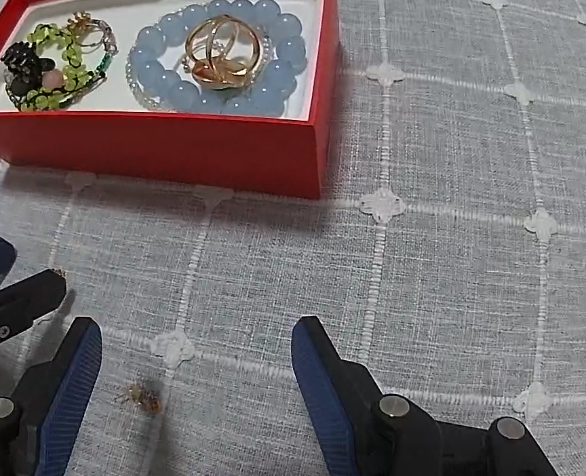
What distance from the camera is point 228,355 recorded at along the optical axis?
5.91 inches

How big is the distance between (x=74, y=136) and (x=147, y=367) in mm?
98

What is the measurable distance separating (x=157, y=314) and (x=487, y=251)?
0.134m

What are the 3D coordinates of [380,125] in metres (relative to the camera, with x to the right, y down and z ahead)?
(0.040, -0.048, 0.177)

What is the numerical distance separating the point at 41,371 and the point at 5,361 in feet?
0.349

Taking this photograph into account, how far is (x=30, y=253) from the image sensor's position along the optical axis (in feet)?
0.567

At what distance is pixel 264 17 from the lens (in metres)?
0.150

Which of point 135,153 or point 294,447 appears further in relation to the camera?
point 135,153

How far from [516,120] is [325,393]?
15.5cm

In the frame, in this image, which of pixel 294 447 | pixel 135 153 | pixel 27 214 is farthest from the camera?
pixel 27 214

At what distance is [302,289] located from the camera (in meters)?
0.156

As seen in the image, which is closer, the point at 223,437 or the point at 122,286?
the point at 223,437

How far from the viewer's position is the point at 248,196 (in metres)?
0.174

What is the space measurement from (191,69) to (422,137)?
0.101 meters

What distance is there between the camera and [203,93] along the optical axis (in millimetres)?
145

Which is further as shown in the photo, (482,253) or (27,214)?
(27,214)

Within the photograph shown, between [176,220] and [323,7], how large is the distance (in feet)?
0.347

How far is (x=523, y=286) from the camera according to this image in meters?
0.146

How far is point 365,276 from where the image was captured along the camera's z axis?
6.09 inches

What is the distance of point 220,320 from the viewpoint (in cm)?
15.6

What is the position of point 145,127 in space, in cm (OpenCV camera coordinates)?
(-5.0, -3.8, 13.3)

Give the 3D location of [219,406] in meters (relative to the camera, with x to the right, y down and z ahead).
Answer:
(-0.025, 0.062, 0.144)

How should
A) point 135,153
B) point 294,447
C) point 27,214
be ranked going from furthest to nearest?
point 27,214
point 135,153
point 294,447
